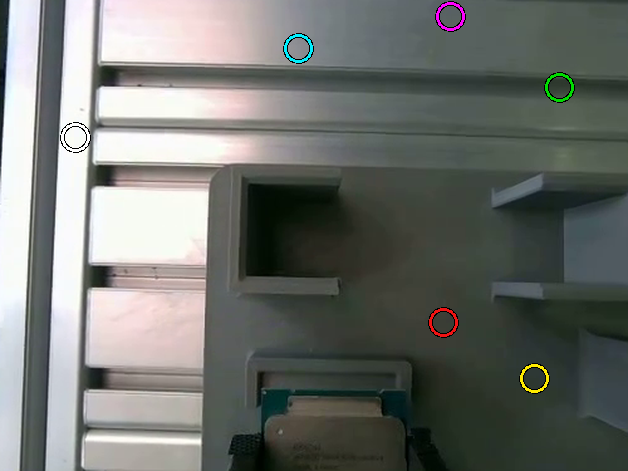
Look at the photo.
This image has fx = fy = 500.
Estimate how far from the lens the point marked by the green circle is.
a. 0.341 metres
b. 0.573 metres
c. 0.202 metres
c. 0.202 metres

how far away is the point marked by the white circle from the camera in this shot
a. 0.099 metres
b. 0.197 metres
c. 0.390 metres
b. 0.197 metres

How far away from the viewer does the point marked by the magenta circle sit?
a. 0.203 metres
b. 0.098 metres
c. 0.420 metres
a. 0.203 metres

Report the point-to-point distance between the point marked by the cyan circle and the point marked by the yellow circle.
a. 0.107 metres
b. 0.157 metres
b. 0.157 metres

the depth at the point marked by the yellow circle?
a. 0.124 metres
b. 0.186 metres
b. 0.186 metres

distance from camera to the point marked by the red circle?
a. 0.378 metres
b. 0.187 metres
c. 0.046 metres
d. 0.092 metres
b. 0.187 metres

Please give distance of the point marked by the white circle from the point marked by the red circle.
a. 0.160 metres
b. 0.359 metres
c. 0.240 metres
a. 0.160 metres

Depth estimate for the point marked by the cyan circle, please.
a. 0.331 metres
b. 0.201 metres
b. 0.201 metres

